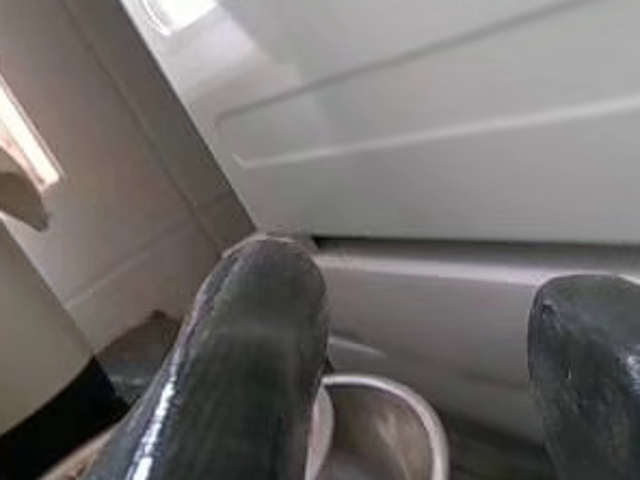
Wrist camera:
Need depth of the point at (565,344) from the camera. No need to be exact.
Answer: 8 cm
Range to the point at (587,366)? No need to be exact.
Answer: 8 cm
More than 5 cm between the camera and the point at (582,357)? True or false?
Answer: true
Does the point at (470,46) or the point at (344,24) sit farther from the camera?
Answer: the point at (344,24)
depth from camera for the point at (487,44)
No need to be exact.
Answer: 30 cm
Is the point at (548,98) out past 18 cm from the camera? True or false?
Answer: true
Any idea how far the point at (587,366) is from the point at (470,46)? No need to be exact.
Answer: 24 cm
